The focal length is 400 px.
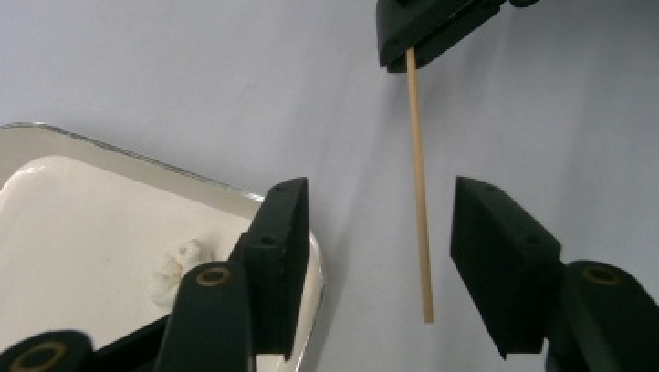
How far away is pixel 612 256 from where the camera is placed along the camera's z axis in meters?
0.151

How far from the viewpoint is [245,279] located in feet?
0.220

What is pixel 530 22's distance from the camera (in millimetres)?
173

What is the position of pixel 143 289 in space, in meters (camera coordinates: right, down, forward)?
(-0.072, 0.040, 0.155)

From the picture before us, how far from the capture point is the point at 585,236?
0.153 metres

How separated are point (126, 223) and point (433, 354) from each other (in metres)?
0.131

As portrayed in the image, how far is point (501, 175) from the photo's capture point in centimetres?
16.0

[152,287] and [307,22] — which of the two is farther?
[307,22]

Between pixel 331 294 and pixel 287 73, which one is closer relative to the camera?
pixel 331 294

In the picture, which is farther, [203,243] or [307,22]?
[307,22]

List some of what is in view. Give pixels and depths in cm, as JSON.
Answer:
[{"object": "white tray", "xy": [35, 205], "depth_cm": 16.5}]

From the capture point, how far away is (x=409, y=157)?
163 millimetres

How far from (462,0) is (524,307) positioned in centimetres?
9.1

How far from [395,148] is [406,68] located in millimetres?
36

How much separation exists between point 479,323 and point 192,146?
13.6 centimetres

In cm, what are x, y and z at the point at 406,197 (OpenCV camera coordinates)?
(3.1, 0.5, 16.0)

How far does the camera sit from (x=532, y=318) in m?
0.068

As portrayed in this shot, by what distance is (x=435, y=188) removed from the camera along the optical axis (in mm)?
160
